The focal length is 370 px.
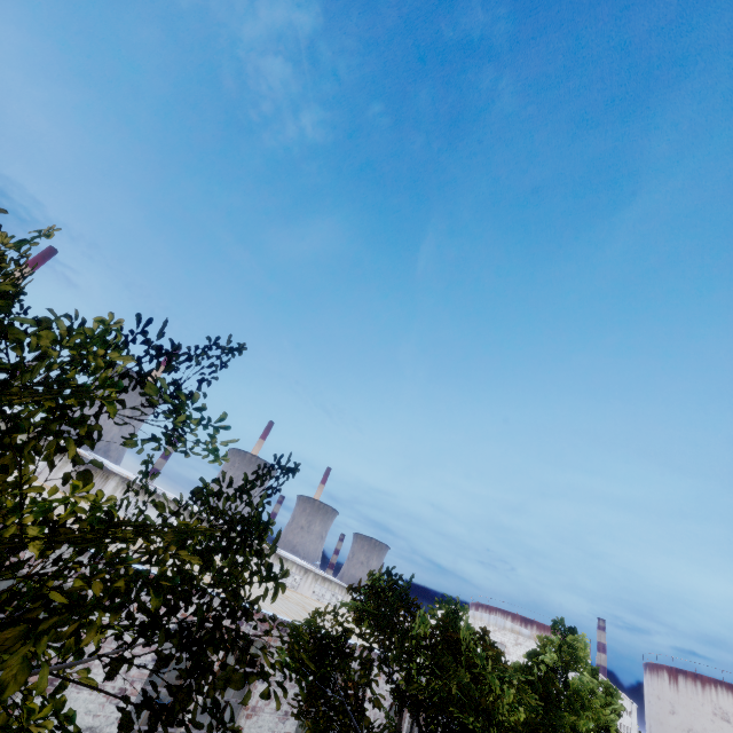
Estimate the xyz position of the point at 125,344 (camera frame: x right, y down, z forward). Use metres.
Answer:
(-2.96, -0.27, 4.49)

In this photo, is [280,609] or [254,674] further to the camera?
[280,609]

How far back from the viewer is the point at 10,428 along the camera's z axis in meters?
2.82

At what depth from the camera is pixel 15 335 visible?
13.3 feet

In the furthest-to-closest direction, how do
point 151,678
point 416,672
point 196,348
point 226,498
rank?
point 151,678
point 416,672
point 196,348
point 226,498

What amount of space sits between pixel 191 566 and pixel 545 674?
1807 centimetres

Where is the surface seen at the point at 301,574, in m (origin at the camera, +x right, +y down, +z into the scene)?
(-7.15, 22.97, 40.50)

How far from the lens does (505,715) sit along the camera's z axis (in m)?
9.32

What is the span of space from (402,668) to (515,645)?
174 feet

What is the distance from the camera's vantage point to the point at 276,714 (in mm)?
12000

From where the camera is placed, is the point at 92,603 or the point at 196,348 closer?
the point at 92,603

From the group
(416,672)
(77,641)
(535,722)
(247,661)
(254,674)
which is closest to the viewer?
(77,641)

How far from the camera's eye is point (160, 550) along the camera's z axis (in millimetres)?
2967

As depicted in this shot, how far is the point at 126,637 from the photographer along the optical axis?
9.04 metres

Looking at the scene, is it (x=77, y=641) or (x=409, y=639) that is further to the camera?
(x=409, y=639)

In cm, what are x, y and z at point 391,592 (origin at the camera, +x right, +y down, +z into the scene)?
(76, 696, 1127)

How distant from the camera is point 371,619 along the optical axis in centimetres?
1091

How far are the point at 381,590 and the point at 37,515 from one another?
10660 millimetres

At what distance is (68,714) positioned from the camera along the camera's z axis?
3367mm

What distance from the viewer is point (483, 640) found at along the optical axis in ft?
31.5

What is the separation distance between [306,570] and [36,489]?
44.6m

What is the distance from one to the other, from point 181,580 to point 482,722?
339 inches

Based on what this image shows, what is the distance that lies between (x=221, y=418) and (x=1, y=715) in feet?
9.67
